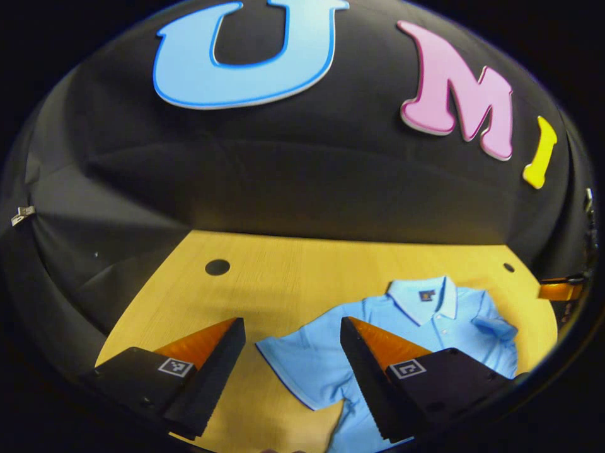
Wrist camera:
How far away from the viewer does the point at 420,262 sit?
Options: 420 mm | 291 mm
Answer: 420 mm
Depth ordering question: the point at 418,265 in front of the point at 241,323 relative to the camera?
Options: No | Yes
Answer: No
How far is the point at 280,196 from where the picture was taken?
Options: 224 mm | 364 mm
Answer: 364 mm
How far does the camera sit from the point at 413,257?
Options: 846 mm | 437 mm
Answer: 437 mm
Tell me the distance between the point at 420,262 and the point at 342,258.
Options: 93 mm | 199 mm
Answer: 199 mm
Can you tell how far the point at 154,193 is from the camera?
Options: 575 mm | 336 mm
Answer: 336 mm
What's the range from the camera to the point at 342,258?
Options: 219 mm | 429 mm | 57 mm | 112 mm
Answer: 429 mm
